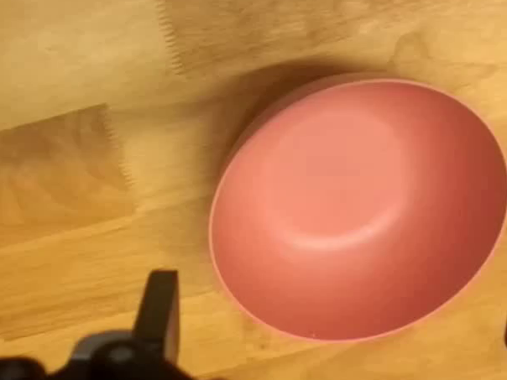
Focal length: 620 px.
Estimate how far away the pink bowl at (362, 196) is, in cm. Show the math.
Real size: about 16.1 cm
Opposite edges: (359, 80), (359, 338)
Size in pixels = 338 - 80 = 258 px
Distance from the camera = focal length * real size / size in pixels = 620 * 16.1 / 258 = 38.7 cm
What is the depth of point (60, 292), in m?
0.433
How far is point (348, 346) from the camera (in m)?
0.483
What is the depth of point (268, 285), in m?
0.394
